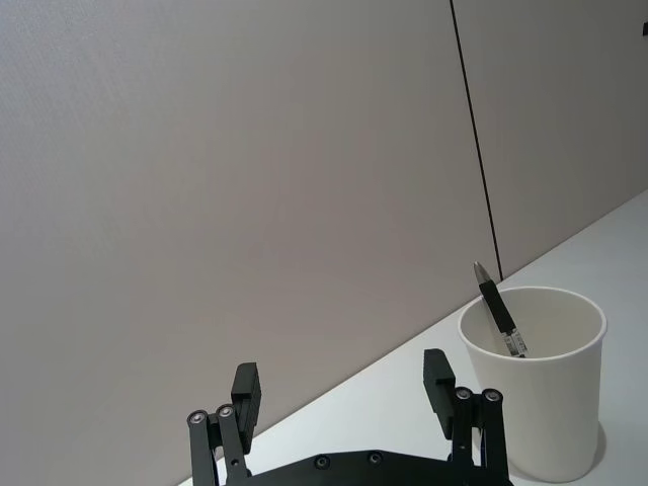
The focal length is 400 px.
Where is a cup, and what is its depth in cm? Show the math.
Position in the image: (550, 387)
Opposite edges: (477, 379), (599, 388)
Apparent size = √((599 - 477)² + (388 - 379)²) = 122 px
True size ≈ 7.4 cm
Depth = focal length × true size / apparent size = 400 × 7.4 / 122 = 24.3 cm
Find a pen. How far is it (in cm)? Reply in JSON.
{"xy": [504, 323], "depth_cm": 28.6}
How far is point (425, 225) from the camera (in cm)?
47.2
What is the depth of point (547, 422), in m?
0.25
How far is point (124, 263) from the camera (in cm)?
32.4
